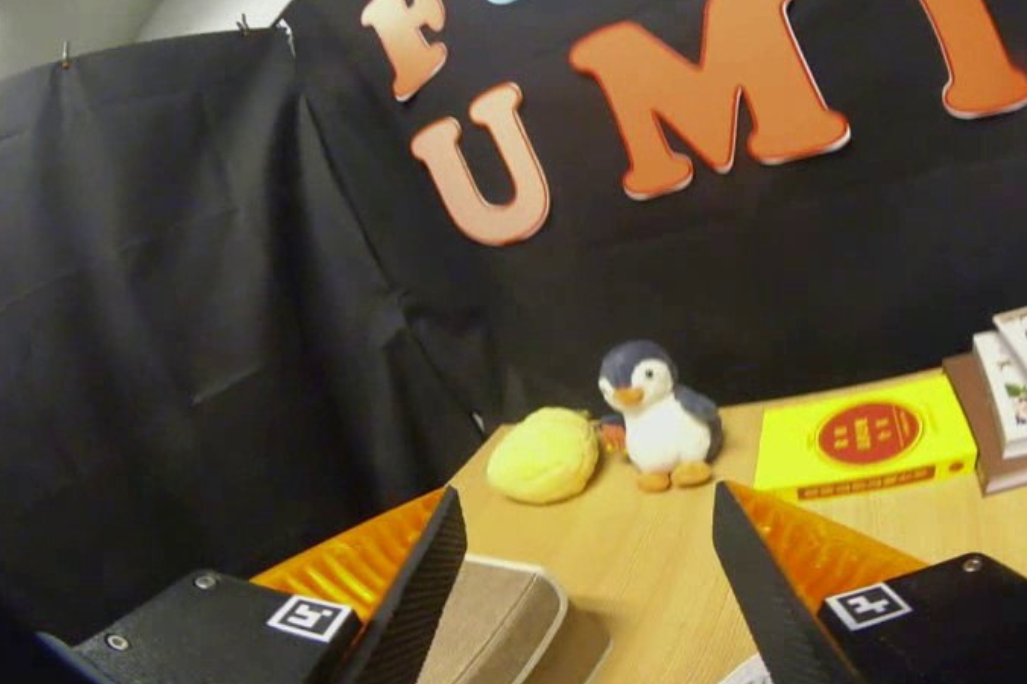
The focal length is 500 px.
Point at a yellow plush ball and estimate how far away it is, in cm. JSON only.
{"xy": [544, 455], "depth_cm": 63.0}
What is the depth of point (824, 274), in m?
0.69
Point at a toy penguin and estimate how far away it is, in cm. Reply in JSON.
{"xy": [661, 415], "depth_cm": 60.9}
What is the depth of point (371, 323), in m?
1.08
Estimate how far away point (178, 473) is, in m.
0.65
